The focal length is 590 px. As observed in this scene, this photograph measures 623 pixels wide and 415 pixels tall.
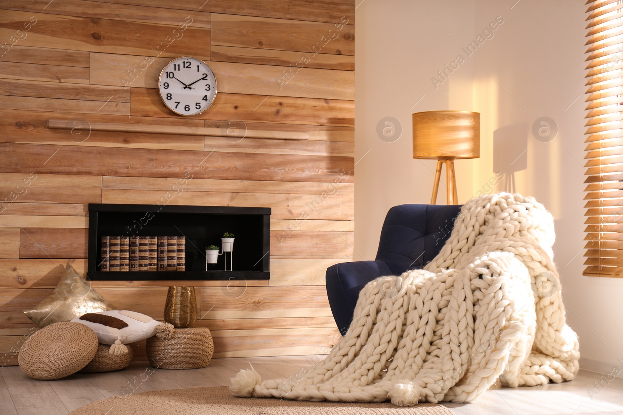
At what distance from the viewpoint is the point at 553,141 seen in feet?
11.3

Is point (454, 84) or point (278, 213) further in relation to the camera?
point (454, 84)

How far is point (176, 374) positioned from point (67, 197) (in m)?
1.19

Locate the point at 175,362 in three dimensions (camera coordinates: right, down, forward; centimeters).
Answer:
(-70, 80, 306)

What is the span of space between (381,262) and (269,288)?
993mm

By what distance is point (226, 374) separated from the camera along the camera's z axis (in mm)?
2922

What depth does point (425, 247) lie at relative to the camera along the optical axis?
2.78m

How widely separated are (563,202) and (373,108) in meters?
1.44

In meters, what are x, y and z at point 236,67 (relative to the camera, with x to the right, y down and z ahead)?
(-0.45, -0.84, 3.57)

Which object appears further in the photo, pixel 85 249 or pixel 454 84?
pixel 454 84

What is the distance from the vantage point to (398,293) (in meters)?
2.19

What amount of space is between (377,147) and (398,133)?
19 cm

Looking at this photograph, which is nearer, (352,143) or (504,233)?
(504,233)

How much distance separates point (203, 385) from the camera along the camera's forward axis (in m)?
2.58

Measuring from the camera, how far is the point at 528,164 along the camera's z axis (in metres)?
3.71

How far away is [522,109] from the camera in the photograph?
12.4ft

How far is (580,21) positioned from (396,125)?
134cm

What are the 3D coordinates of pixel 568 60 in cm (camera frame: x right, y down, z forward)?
(146, -84, 337)

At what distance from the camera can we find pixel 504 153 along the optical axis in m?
3.98

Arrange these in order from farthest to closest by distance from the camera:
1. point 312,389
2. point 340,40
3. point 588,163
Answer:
point 340,40 → point 588,163 → point 312,389

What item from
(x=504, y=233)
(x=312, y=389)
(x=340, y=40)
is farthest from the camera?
(x=340, y=40)

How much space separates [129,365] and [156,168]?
3.62 ft

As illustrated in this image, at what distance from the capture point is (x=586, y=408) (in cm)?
212
